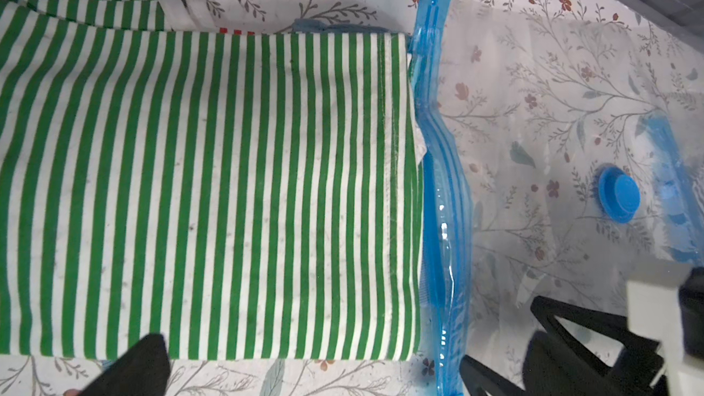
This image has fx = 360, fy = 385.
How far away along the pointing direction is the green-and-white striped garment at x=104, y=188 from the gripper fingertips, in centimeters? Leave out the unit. 8.8
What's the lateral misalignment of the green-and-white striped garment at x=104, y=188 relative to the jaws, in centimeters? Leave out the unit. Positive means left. +11.7
